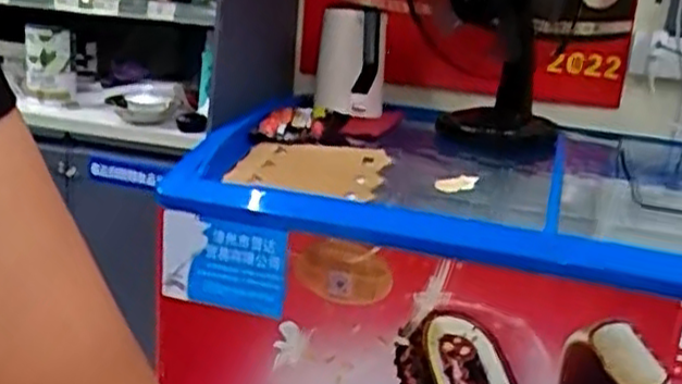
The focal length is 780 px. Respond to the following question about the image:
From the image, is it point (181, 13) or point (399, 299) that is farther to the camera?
point (181, 13)

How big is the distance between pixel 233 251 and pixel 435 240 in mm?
325

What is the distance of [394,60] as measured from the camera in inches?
70.31

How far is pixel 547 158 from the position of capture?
5.240ft

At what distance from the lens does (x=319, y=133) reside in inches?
55.10

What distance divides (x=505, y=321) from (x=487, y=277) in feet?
0.233

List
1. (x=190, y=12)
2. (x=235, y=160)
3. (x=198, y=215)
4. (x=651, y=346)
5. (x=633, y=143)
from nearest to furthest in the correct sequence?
(x=651, y=346) < (x=198, y=215) < (x=235, y=160) < (x=190, y=12) < (x=633, y=143)

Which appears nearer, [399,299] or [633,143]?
[399,299]

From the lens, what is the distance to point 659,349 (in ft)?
3.594

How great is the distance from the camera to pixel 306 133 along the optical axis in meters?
1.398

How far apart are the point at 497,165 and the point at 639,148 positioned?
0.332 m

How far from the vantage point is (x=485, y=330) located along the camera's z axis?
114.1cm

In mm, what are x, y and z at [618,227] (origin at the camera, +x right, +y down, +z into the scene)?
(601, 78, 1694)

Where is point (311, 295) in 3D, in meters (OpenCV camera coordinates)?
(-0.046, 0.162, 1.224)

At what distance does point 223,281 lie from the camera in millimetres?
1272

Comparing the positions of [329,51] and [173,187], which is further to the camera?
[329,51]

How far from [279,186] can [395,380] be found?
13.94 inches

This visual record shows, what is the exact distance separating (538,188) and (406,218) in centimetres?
49.8

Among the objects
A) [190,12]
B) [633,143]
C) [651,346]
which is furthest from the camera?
[633,143]

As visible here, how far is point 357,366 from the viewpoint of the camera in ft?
4.059

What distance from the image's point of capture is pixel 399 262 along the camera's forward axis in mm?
1179

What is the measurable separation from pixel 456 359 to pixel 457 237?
19.3 cm

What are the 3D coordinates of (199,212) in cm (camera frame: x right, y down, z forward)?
(-22.6, 3.3, 124.4)
